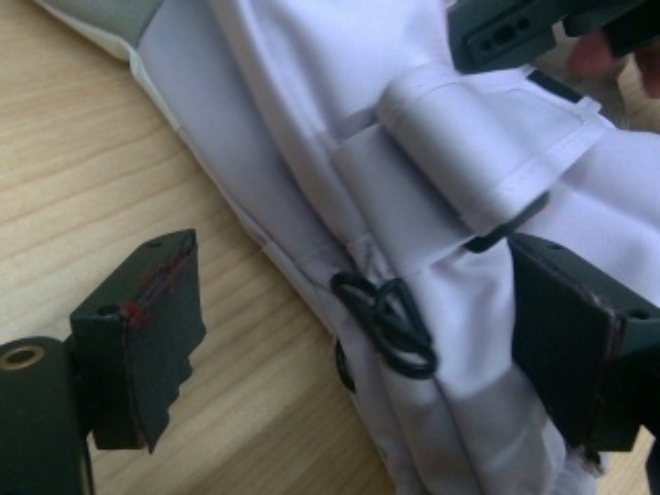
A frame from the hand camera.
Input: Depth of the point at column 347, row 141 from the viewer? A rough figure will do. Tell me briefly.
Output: It's about 82 millimeters away.
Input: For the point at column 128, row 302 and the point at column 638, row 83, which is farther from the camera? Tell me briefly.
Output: The point at column 638, row 83, I'd say.
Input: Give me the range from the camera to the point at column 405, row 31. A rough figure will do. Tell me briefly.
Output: 88 millimeters from the camera.
